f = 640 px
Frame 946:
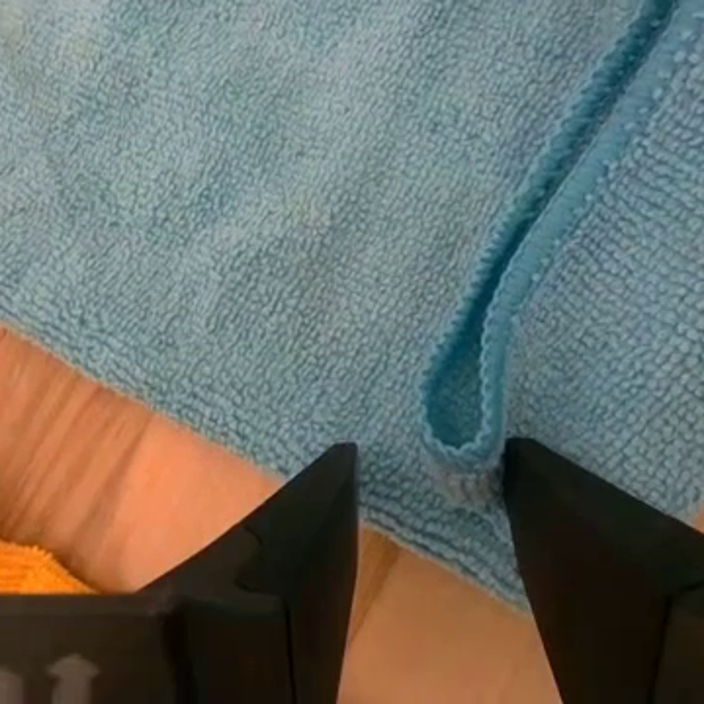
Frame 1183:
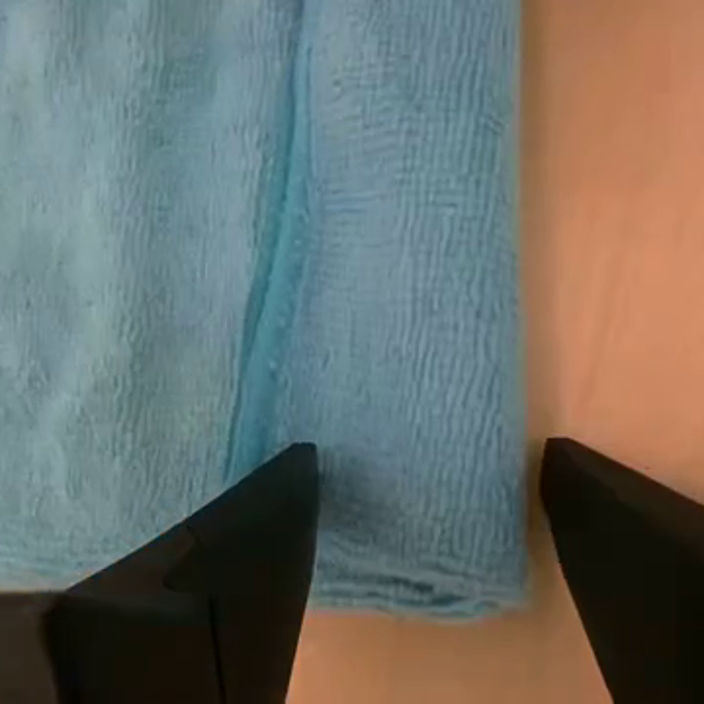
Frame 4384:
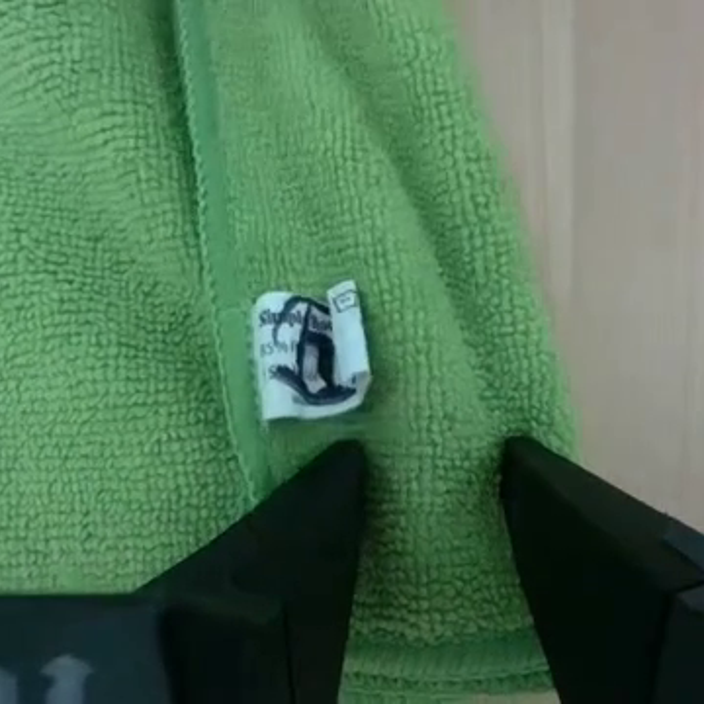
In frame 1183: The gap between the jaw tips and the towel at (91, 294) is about 86 mm.
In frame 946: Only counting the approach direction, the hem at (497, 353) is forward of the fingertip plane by 12 mm.
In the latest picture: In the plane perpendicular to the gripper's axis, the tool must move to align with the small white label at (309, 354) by 20 mm to the left and 21 mm up.
